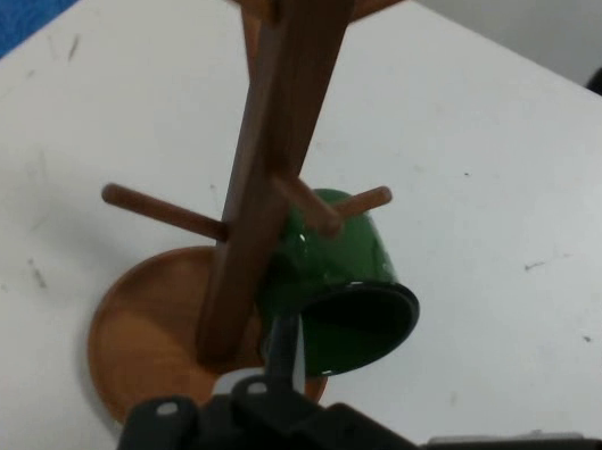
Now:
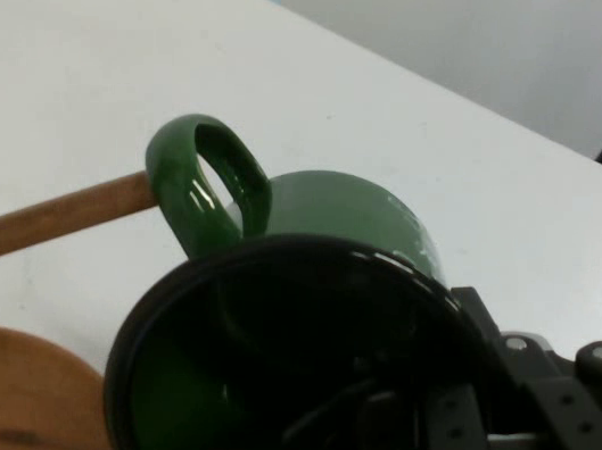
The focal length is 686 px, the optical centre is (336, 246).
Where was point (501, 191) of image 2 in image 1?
[516, 121]
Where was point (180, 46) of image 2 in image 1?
hidden
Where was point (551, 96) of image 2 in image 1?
[551, 4]
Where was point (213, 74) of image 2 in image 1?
hidden
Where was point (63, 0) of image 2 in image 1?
out of view
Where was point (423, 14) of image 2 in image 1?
out of view
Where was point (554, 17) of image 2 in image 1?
out of view
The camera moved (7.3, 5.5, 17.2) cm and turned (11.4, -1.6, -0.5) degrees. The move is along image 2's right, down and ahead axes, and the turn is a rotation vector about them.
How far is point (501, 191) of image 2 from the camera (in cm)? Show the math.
Same point in image 1: (516, 121)
Lens distortion: small
Corrected for the turn = (516, 121) rotated by (-11.4, 1.6, 0.5) degrees = (534, 260)
Parallax in y = 260 - 191 = 69 px
Pixels from centre = 260 - 246 = 14 px
Depth = (focal length * move down - pixels from centre * move ahead) / parallax = (686 * 5.5 - 14 * 17.2) / 69 = (3773 - 240.8) / 69 = 3532.2 / 69 = 51.2 cm
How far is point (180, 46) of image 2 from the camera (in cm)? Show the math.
Same point in image 1: hidden, so can't triangulate
Depth: about 52.2 cm
